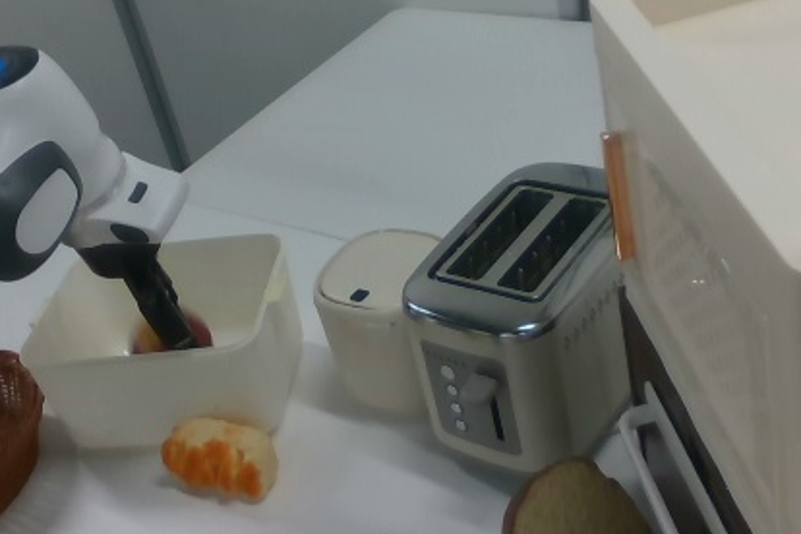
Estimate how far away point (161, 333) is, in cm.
106.2
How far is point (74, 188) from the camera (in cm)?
92.2
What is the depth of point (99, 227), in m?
0.982
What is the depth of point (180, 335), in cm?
107.3
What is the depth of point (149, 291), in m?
1.051
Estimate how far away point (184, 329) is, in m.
1.070
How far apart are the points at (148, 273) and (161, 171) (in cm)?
11.0
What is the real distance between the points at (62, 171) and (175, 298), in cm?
21.7
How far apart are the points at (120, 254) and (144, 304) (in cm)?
5.0
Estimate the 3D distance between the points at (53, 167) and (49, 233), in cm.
5.1
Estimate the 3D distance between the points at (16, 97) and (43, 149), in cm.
4.5
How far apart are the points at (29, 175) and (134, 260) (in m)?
0.177
